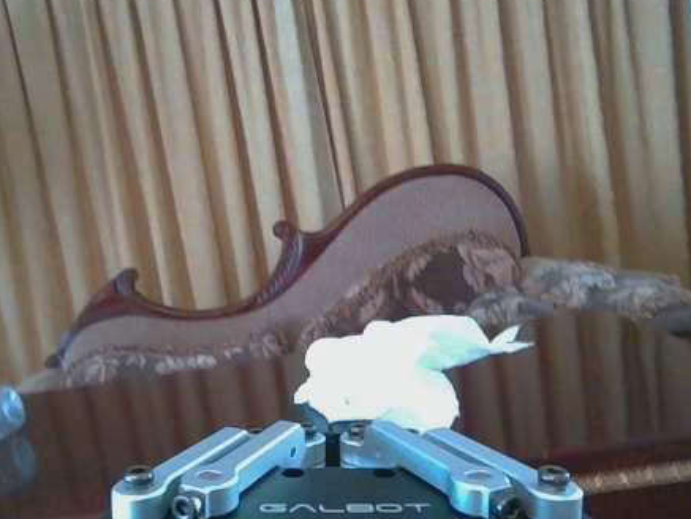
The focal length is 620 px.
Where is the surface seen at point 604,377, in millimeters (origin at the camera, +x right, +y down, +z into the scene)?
(276, 126, 682)

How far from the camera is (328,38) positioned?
8.466 ft

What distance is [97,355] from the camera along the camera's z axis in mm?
1858

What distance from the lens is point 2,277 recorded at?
258.5 cm

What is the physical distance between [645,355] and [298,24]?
215.7 cm

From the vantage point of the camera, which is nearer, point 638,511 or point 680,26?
point 638,511

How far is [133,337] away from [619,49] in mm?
2277

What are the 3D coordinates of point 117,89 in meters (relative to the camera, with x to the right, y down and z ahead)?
(-0.959, -0.717, 2.542)

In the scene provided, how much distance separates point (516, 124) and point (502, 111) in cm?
8.2

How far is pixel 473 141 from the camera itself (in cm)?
270.6

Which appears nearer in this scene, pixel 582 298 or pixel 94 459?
pixel 94 459

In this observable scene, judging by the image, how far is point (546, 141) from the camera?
8.842ft

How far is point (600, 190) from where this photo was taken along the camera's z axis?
2675 mm

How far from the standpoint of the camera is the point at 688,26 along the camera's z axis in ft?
8.730

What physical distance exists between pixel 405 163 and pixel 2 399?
2136mm

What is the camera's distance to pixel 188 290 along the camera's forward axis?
267.0 cm

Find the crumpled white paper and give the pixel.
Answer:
(383, 371)

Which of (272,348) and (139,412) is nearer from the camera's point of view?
(139,412)
